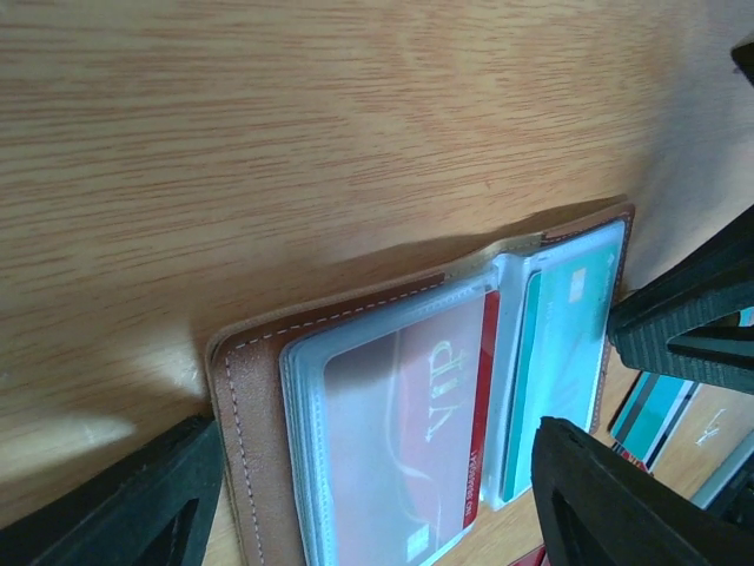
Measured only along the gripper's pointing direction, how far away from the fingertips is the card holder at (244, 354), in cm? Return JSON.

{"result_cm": 0.6}

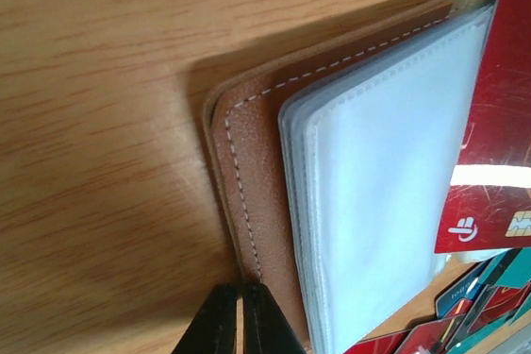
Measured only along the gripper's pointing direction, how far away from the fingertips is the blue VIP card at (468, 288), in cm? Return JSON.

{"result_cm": 7.0}

